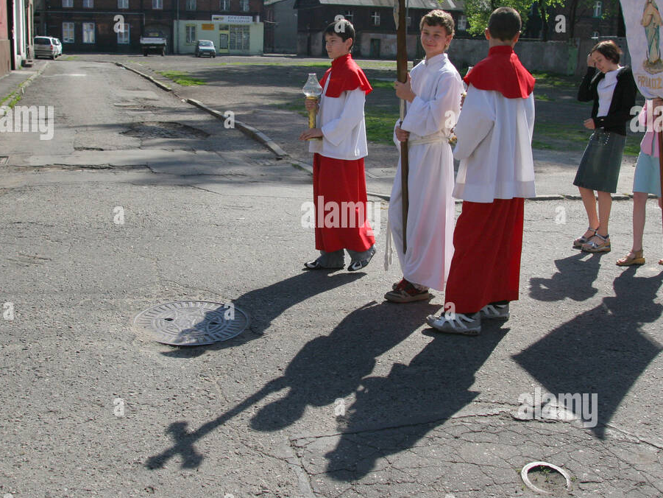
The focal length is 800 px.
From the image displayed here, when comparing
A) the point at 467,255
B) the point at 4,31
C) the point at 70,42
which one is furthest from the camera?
the point at 70,42

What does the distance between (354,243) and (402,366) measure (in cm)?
211

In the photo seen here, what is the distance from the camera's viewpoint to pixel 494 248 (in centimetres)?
534

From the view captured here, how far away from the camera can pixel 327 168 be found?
663 cm

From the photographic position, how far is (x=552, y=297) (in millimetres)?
6167

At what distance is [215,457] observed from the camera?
3.57m

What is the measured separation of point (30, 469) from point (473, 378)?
95.0 inches

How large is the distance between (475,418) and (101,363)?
6.92 feet

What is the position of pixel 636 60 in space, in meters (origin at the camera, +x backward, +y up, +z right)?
(-7.26, 1.72, 2.79)

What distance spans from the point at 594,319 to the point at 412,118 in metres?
1.95

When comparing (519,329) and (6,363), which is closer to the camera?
(6,363)

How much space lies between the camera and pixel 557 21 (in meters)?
54.7

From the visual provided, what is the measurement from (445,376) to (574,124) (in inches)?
626

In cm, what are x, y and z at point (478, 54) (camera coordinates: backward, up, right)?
(-4670, 1144, 866)

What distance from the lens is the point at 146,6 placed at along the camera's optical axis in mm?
76756

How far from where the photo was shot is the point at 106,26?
7592 cm

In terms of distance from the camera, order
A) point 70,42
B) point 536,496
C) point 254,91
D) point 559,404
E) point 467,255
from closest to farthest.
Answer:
point 536,496 → point 559,404 → point 467,255 → point 254,91 → point 70,42

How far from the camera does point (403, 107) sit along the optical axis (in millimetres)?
6027

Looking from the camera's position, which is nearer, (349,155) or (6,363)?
(6,363)

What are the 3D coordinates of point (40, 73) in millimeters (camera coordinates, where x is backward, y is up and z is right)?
(-33565, 7367, -12194)

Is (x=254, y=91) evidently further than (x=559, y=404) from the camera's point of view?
Yes

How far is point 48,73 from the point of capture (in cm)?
3397

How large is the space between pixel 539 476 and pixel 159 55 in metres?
66.7
